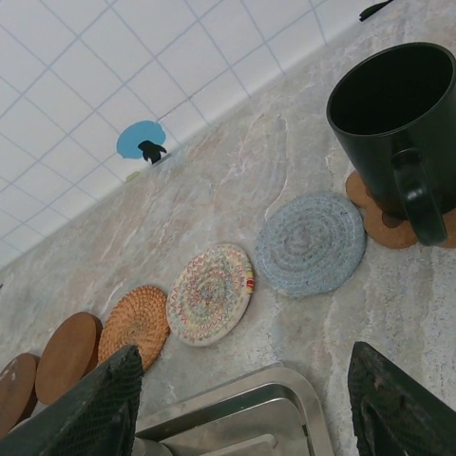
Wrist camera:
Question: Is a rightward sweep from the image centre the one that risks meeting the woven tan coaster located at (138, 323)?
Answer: no

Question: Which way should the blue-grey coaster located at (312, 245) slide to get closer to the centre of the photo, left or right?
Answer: left

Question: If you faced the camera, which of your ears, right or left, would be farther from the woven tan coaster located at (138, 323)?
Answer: left

